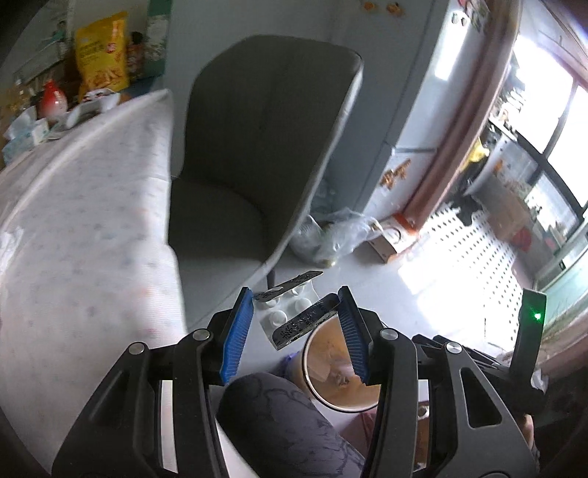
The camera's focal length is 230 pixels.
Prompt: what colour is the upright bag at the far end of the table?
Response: The bag is yellow.

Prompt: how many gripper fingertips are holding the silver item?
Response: Two fingertips are holding it.

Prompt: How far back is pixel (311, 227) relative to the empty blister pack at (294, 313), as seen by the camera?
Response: around 81 cm

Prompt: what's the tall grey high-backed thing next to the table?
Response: a chair

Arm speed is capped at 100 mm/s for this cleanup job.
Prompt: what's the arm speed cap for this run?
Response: The arm speed is capped at 100 mm/s.

